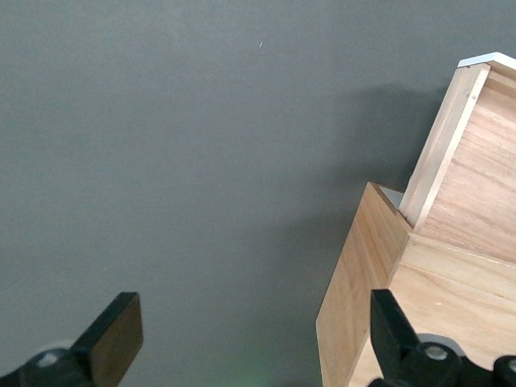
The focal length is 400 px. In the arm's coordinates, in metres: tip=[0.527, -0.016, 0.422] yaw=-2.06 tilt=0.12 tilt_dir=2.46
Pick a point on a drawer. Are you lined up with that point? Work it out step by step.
Drawer: at (508, 180)
Where the gripper would land: (282, 149)
Error right in the picture: about 0.279 m
Error up in the picture: about -0.025 m
Picture right, in the arm's axes = (cos(yaw), sin(yaw)) = (cos(-2.06), sin(-2.06)) = (-0.470, -0.883)
Picture up, in the arm's axes = (-sin(yaw), cos(yaw)) = (0.883, -0.470)
Move = error right * picture right + error up * picture up = 0.279 * (-0.470, -0.883) + (-0.025) * (0.883, -0.470) = (-0.153, -0.235) m
Target = tip + move = (0.527, -0.016) + (-0.153, -0.235) = (0.374, -0.251) m
Length of the move = sqrt((-0.153)^2 + (-0.235)^2) = 0.280 m
Lined up (within 0.02 m)? 0.280 >= 0.02, so no
